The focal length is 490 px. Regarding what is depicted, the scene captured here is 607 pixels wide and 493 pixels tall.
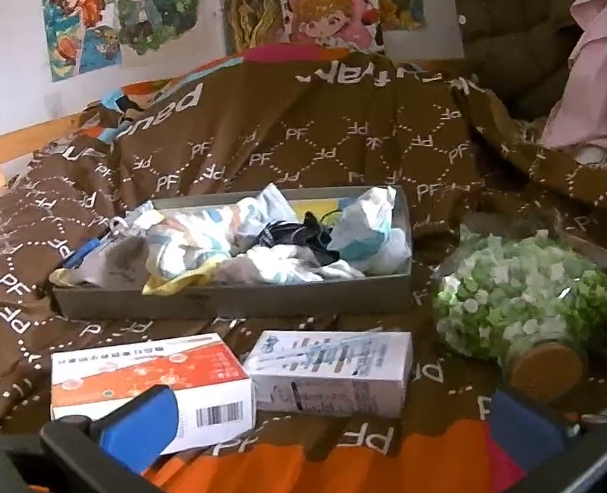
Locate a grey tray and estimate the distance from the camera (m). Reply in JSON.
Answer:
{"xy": [230, 299], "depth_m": 0.418}

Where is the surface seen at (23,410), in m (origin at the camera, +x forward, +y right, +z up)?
(0.295, -0.204, -0.114)

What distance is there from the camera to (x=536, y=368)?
26.0 cm

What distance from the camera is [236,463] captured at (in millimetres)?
265

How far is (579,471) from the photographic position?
0.201 ft

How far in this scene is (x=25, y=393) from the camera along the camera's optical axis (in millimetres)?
310

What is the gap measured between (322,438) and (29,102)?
1473 millimetres

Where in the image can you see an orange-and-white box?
(151,381)

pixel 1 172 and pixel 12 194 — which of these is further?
pixel 1 172

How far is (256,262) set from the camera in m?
0.370

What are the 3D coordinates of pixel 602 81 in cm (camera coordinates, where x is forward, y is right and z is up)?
(49.8, 36.5, 21.1)

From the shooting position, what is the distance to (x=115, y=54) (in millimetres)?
1253

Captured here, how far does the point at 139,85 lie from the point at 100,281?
878 mm

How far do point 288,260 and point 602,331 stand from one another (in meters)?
0.250

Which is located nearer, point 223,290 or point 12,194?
point 223,290

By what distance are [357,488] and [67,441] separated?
202 mm

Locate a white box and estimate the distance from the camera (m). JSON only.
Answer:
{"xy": [335, 371], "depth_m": 0.310}

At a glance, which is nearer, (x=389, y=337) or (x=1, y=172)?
(x=389, y=337)

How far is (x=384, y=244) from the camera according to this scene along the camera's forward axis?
0.427 metres

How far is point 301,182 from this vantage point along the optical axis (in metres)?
0.687
